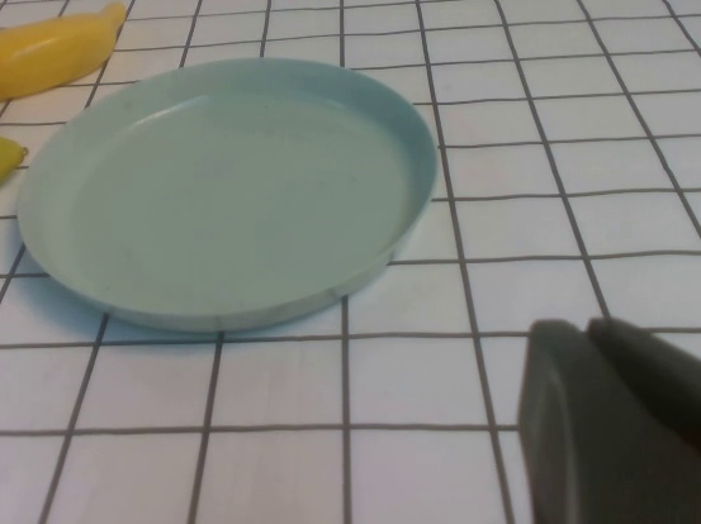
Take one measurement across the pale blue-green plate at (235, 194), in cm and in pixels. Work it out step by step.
Real span ≈ 18.8 cm
Opposite edges: (22, 233), (435, 158)
Span in pixels = √((435 − 22)² + (233 − 158)²) = 420 px
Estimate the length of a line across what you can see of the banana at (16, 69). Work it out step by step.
Real span ≈ 3.9 cm
Opposite edges: (10, 28), (21, 95)
Span in pixels = √((21 − 10)² + (95 − 28)²) = 68 px
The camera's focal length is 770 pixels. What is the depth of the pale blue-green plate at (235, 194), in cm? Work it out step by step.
Depth = focal length × real span / span in pixels = 770 × 18.8 / 420 = 34.5 cm
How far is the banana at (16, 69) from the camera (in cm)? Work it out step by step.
Depth = focal length × real span / span in pixels = 770 × 3.9 / 68 = 44.2 cm
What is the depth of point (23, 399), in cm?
29.0
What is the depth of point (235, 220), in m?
0.355
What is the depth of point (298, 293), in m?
0.315
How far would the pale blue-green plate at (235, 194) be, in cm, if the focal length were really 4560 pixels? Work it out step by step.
Depth = focal length × real span / span in pixels = 4560 × 18.8 / 420 = 204.1 cm
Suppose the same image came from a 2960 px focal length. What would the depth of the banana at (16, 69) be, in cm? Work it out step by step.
Depth = focal length × real span / span in pixels = 2960 × 3.9 / 68 = 169.8 cm
